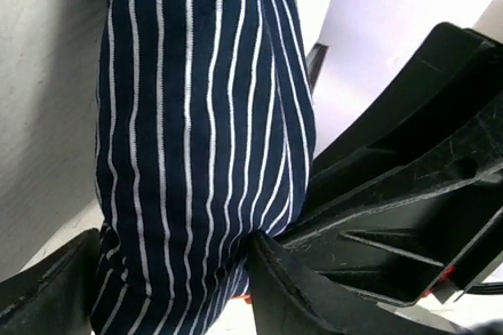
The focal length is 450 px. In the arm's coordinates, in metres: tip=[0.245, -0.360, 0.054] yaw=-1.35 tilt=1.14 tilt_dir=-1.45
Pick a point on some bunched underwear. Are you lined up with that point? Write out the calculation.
Bunched underwear: pixel (193, 78)
Spot straight below the gripper: (80, 196)
Offset right in the picture ≈ 0.014 m
Offset up in the picture ≈ 0.057 m
Picture right, in the arm's axes = (cos(yaw), sin(yaw)) = (cos(-1.35), sin(-1.35)) = (0.219, -0.976)
Picture up, in the arm's axes = (-sin(yaw), cos(yaw)) = (0.976, 0.219)
Move = offset right · picture right + offset up · picture up = 0.014 · (0.219, -0.976) + 0.057 · (0.976, 0.219) = (0.059, -0.001) m
Goal = tip + move = (0.245, -0.360) + (0.059, -0.001) = (0.304, -0.361) m
Distance to move = √(0.059² + (-0.001)²) = 0.059 m
Lined up (within 0.02 m)? 0.059 ≥ 0.02, so no
